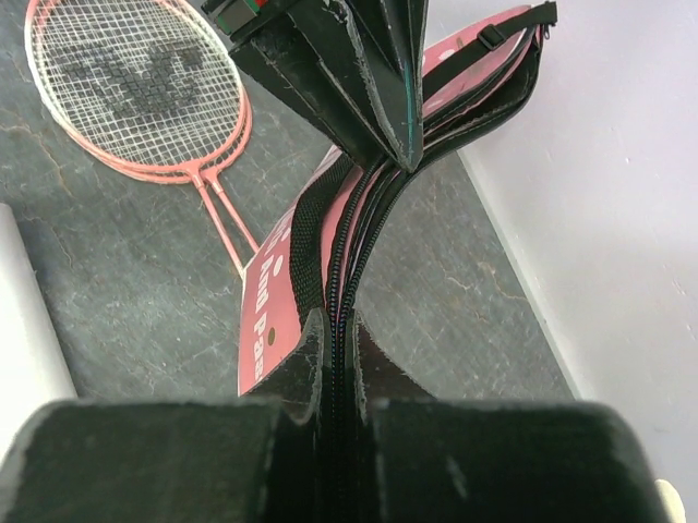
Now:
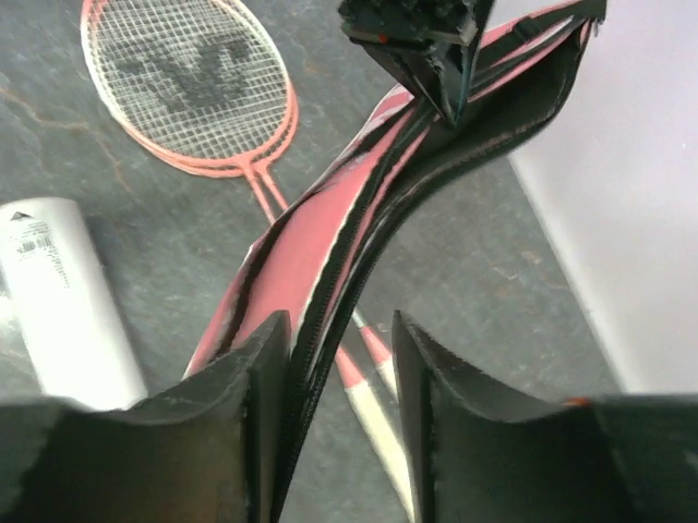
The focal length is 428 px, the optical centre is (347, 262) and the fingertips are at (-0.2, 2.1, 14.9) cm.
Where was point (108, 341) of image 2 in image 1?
[36, 348]
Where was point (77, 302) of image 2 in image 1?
[4, 307]
